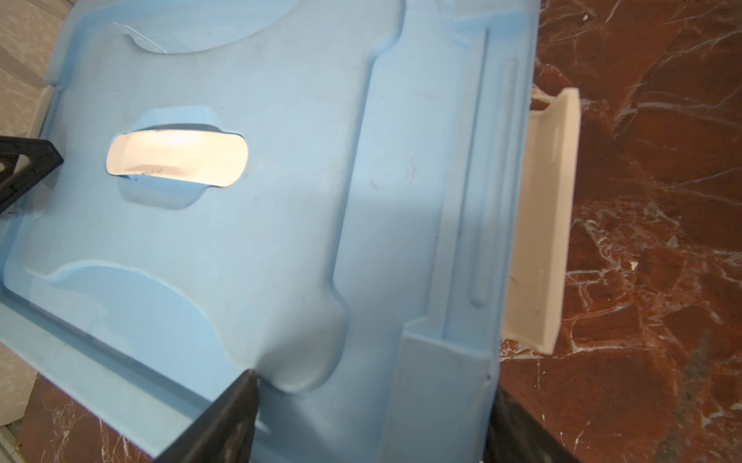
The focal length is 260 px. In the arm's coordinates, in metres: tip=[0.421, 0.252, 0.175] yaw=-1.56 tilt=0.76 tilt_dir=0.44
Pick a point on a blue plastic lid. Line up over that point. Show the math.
Blue plastic lid: pixel (325, 274)
Spot straight below the gripper: (358, 382)
Gap right in the picture ≈ -0.008 m
Gap up in the picture ≈ 0.035 m
Picture right, in the arm's axes = (cos(yaw), sin(yaw)) = (cos(-1.56), sin(-1.56)) = (0.011, -1.000)
Picture up, in the arm's axes = (-sin(yaw), cos(yaw)) = (1.000, 0.011)
Move = gap right × picture right + gap up × picture up = -0.008 × (0.011, -1.000) + 0.035 × (1.000, 0.011) = (0.035, 0.008) m
Target = tip + move = (0.421, 0.252) + (0.035, 0.008) = (0.456, 0.260) m
Distance to move = √(0.035² + 0.008²) = 0.036 m
Lined up before the move (within 0.02 m)? 0.036 ≥ 0.02, so no
